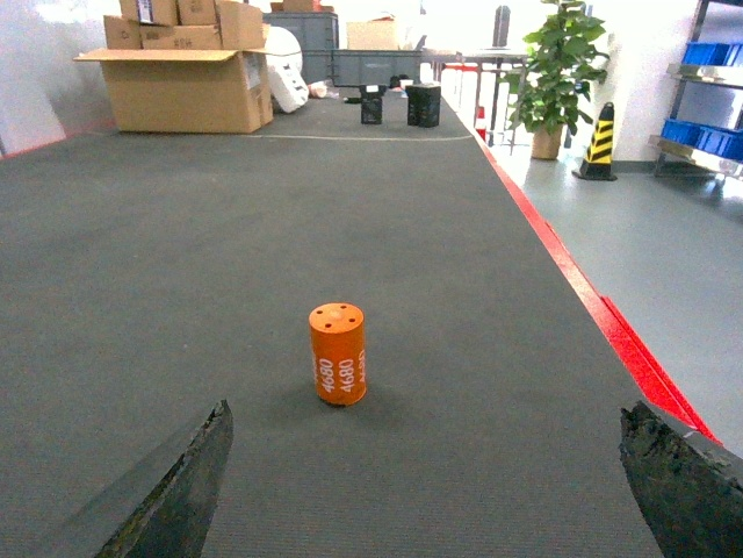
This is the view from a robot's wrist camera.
- If columns are counted from the image's left edge, is the orange cap at pixel <337, 322>'s column number minus the red strip's positive or negative?
- negative
- To find the red strip in a copy of this photo flipped top-to-bottom, should you look on the right or left?
- right
